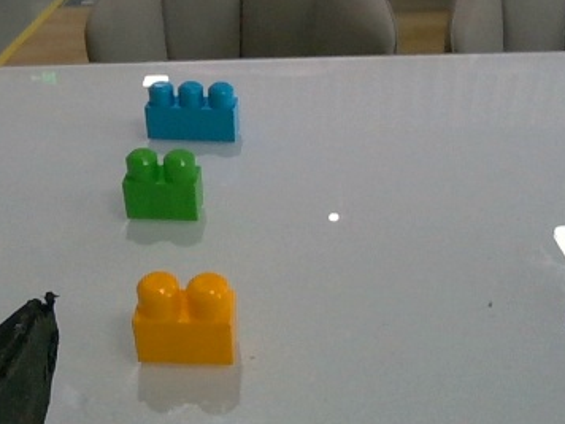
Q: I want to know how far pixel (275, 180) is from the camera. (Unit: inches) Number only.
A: 24.2
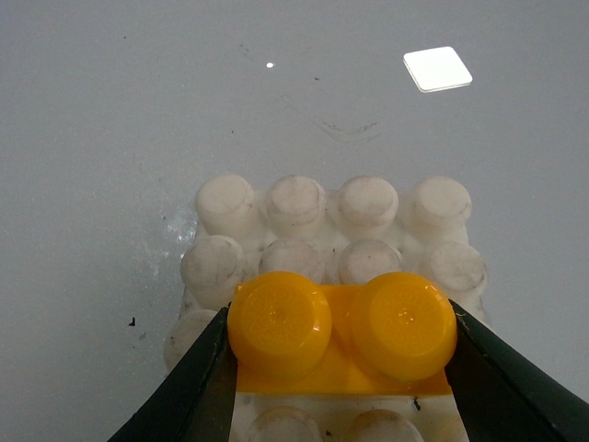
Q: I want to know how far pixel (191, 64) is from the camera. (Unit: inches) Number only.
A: 10.0
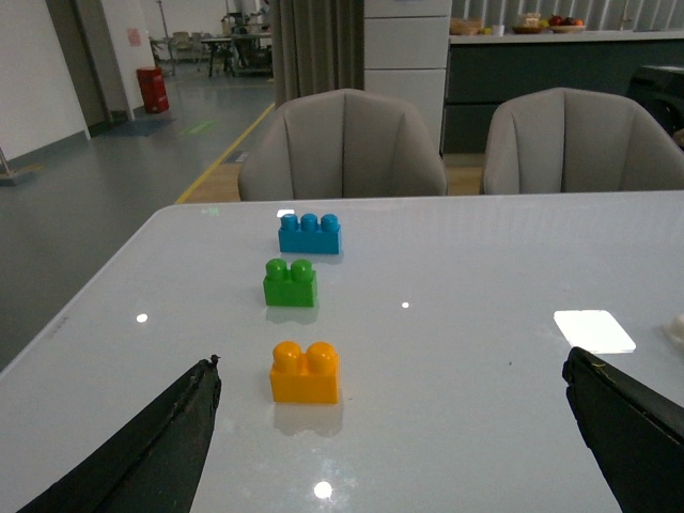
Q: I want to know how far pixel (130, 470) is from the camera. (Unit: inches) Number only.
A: 2.6
